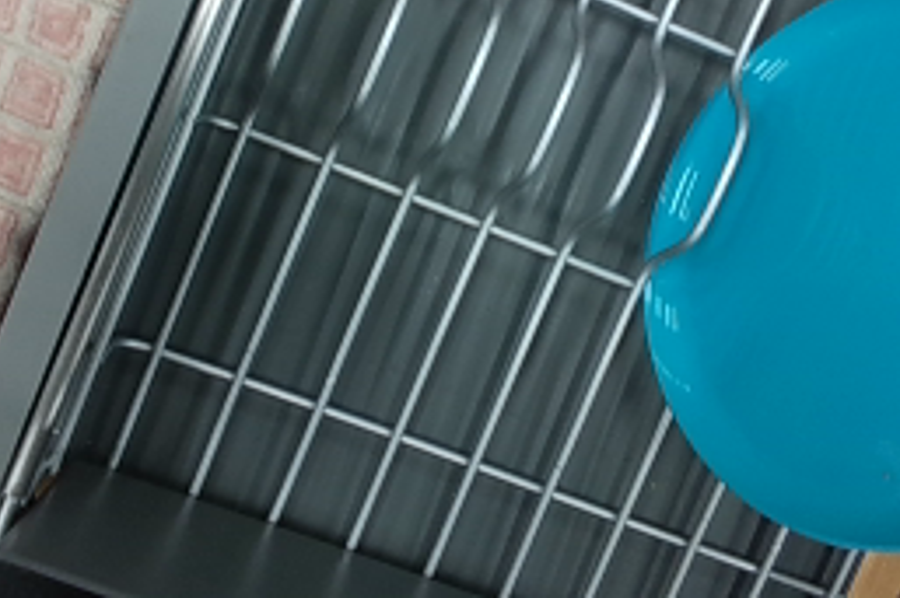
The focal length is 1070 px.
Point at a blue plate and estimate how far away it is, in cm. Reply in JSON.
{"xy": [807, 326], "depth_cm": 34.8}
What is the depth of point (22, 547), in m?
0.281
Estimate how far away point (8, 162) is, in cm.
31.7
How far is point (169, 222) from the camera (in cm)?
38.2
